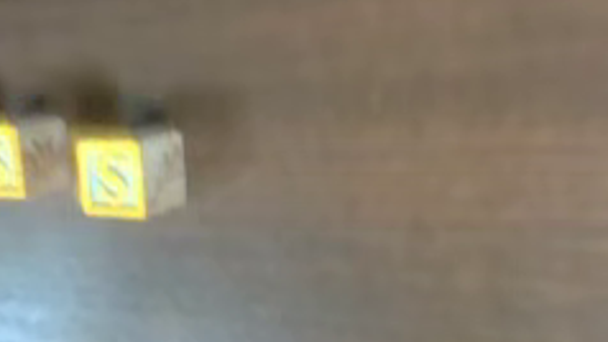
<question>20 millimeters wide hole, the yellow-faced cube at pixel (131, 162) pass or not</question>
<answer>No.</answer>
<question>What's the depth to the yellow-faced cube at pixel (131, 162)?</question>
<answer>312 millimeters.</answer>
